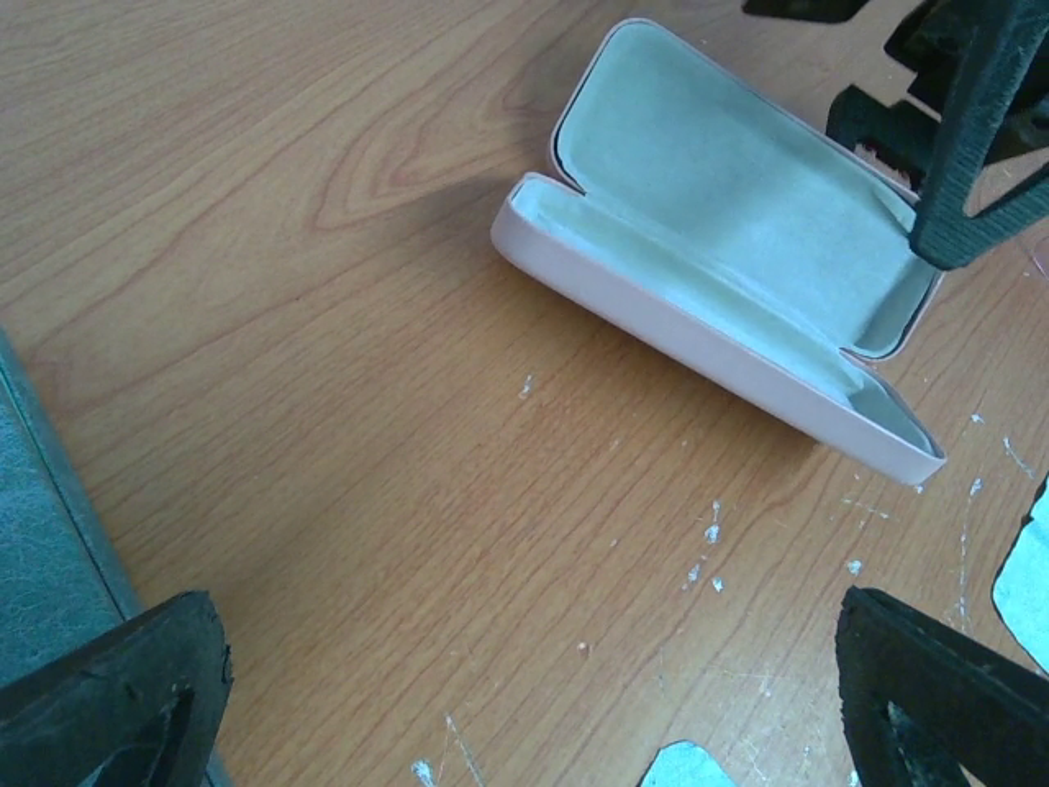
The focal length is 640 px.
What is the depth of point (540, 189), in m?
0.216
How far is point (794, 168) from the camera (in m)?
0.251
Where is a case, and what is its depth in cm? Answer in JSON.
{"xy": [705, 220], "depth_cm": 25.5}
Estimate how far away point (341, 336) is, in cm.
20.0
